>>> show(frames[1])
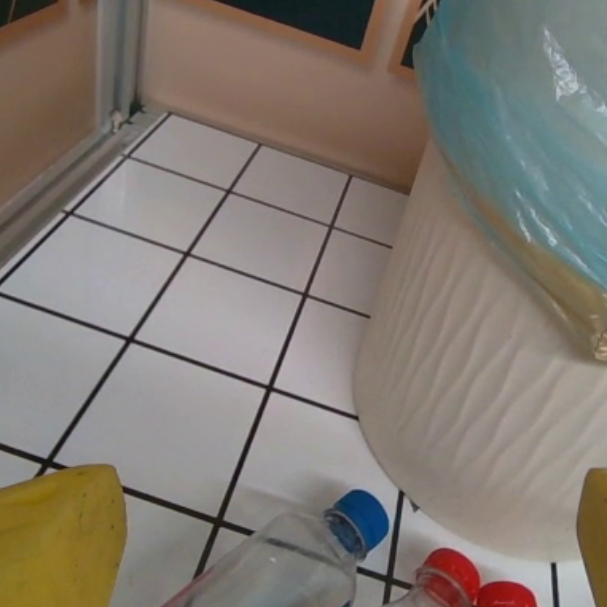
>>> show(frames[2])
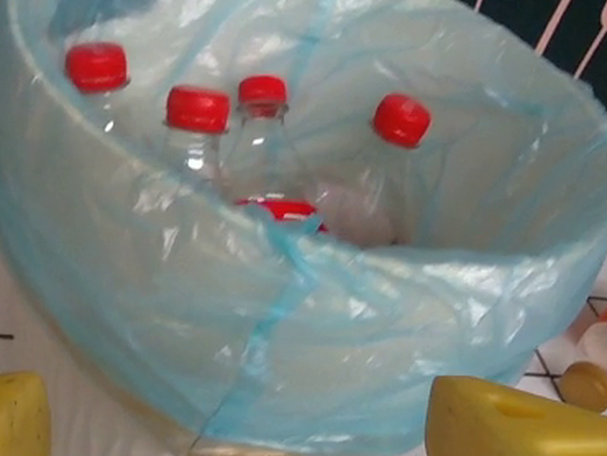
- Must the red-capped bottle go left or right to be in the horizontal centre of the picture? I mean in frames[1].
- Left
